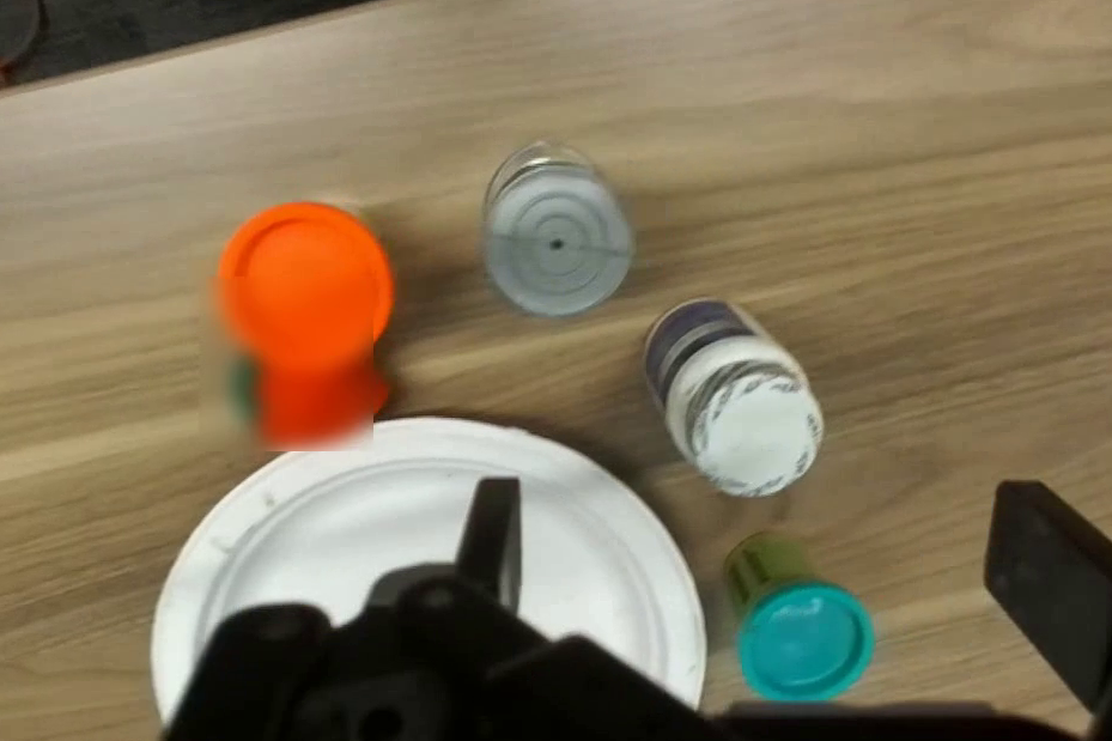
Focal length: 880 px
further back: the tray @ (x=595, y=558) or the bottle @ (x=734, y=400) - the tray
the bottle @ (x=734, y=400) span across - 47 mm
